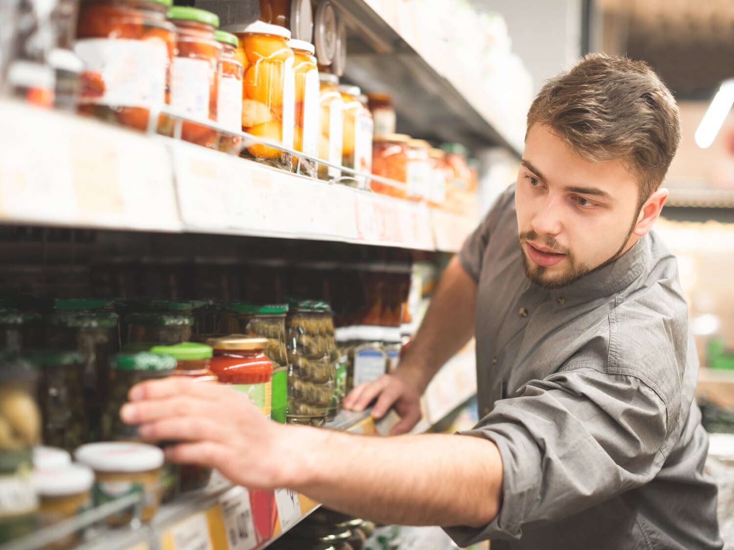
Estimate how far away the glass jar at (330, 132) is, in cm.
146.3
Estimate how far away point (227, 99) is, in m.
1.038
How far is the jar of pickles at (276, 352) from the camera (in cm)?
129.8
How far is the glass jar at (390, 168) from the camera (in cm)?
202.0
